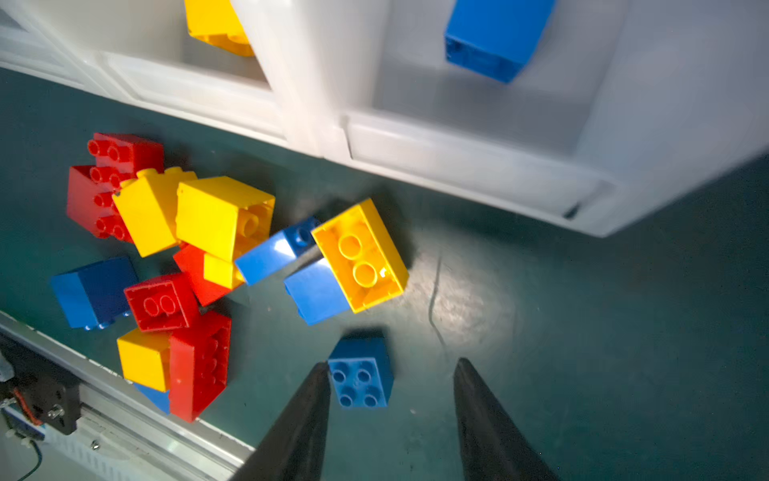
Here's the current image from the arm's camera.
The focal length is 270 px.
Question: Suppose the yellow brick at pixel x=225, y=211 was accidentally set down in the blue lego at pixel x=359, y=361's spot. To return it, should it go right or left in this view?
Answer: left

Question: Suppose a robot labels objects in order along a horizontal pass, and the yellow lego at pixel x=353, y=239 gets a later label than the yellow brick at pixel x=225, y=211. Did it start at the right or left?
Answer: left

